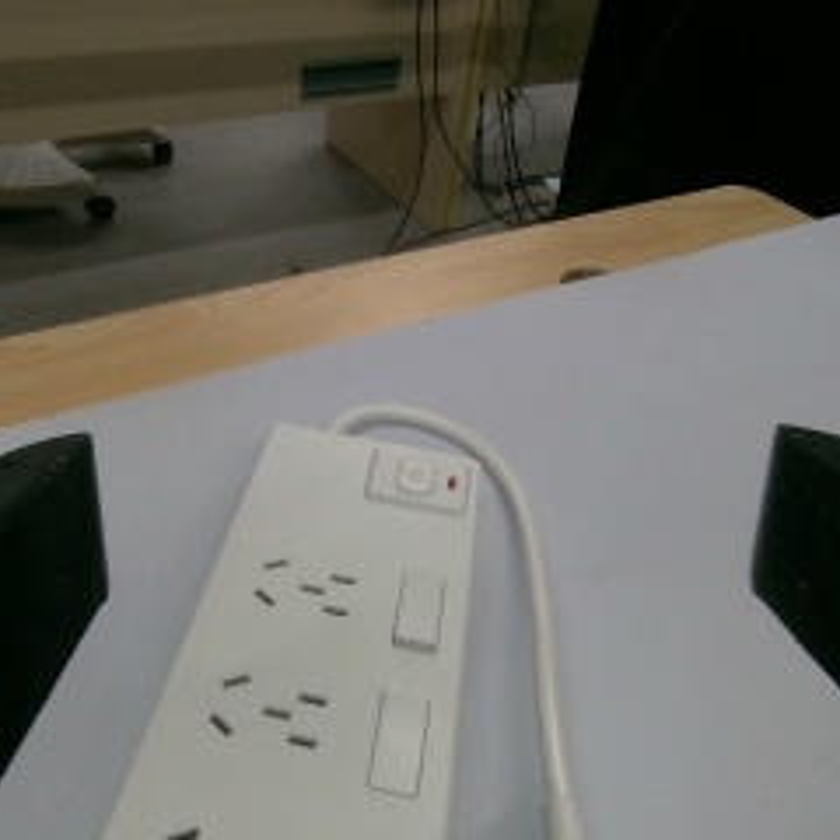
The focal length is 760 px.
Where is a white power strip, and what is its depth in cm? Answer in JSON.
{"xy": [302, 736], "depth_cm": 21.1}
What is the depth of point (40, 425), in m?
0.332
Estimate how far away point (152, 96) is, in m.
1.340
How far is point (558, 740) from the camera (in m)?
0.222
